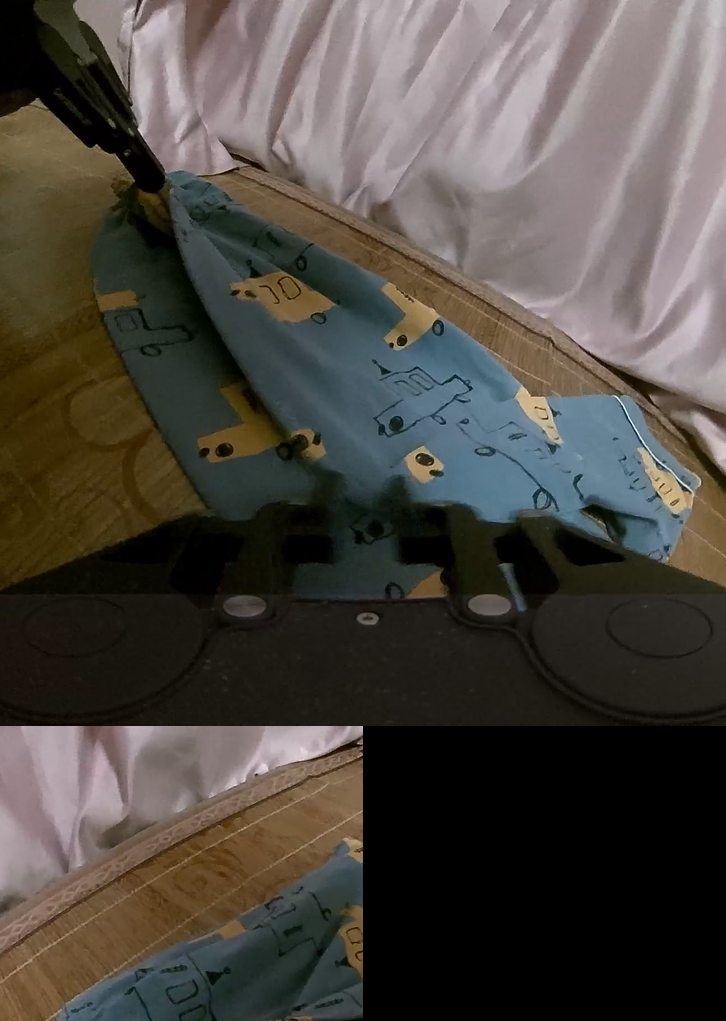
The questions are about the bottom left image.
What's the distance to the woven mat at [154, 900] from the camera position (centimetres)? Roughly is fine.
31 cm
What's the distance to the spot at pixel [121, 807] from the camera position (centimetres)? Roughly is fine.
37 cm
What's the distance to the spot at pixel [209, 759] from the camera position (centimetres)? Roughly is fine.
42 cm
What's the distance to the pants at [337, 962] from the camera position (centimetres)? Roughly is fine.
21 cm
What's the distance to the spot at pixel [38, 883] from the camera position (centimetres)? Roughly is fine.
36 cm
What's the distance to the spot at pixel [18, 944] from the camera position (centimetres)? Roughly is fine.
31 cm
